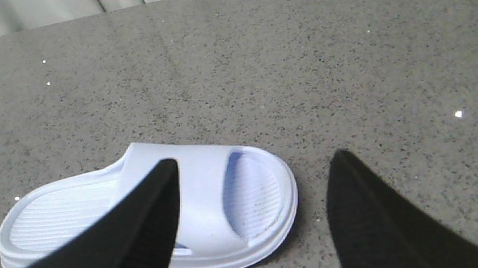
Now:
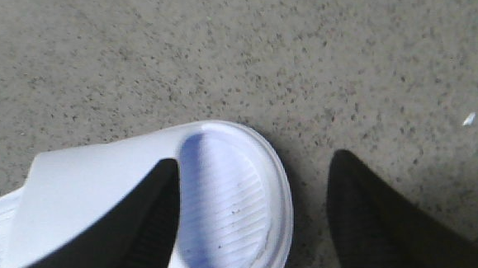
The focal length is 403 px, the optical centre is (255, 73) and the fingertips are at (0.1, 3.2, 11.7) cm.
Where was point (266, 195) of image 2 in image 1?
[280, 194]
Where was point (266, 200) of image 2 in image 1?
[280, 197]
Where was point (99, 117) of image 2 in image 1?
[160, 136]
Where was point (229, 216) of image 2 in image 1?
[253, 206]
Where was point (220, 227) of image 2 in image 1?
[245, 212]
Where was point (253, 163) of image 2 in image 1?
[275, 175]
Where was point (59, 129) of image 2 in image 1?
[128, 140]
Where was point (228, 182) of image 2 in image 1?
[254, 186]
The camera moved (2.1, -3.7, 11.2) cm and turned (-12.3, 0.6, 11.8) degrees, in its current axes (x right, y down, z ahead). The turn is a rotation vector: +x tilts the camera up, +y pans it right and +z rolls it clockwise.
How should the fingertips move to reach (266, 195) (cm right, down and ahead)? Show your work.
In image 1: (280, 194)
Lens distortion: small
Corrected for the turn = (280, 194) rotated by (12.3, -0.6, -11.8) degrees = (290, 98)
Shift in y = 98 - 195 = -97 px
Pixels from centre = 98 - 73 = 25 px
Depth = (focal length × move down - pixels from centre × move ahead) / shift = (403 × (-3.7) - 25 × 11.2) / (-97) = (-1491.1 - 280) / (-97) = -1771.1 / (-97) = 18.3 cm
Right of the camera = (x - centre x) × depth / focal length = (266 - 255) × 18.3 / 403 = 0.5 cm
Down from the camera = (y - centre y) × depth / focal length = (195 - 73) × 18.3 / 403 = 5.5 cm
Offset = (right, down, depth) - fingertips = (0.5, 5.5, 18.3) - (0.1, 3.2, 11.7) = (0.4, 2.3, 6.6) cm
Between the fingers? no
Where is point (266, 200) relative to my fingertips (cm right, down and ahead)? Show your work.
In image 1: (280, 197)
Lens distortion: small
Corrected for the turn = (280, 197) rotated by (12.3, -0.6, -11.8) degrees = (290, 100)
Shift in y = 100 - 200 = -100 px
Pixels from centre = 100 - 73 = 27 px
Depth = (focal length × move down - pixels from centre × move ahead) / shift = (403 × (-3.7) - 27 × 11.2) / (-100) = (-1491.1 - 302.4) / (-100) = -1793.5 / (-100) = 17.9 cm
Right of the camera = (x - centre x) × depth / focal length = (266 - 255) × 17.9 / 403 = 0.5 cm
Down from the camera = (y - centre y) × depth / focal length = (200 - 73) × 17.9 / 403 = 5.6 cm
Offset = (right, down, depth) - fingertips = (0.5, 5.6, 17.9) - (0.1, 3.2, 11.7) = (0.4, 2.4, 6.2) cm
Between the fingers? no
